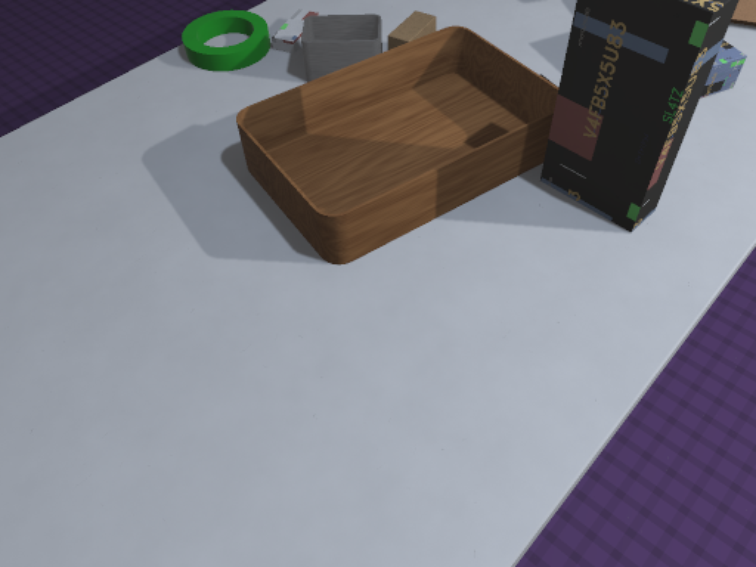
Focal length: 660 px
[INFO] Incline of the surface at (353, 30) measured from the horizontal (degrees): 90
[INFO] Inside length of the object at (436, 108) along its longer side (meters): 0.30
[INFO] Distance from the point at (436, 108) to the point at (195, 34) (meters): 0.34
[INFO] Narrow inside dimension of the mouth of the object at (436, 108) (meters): 0.19
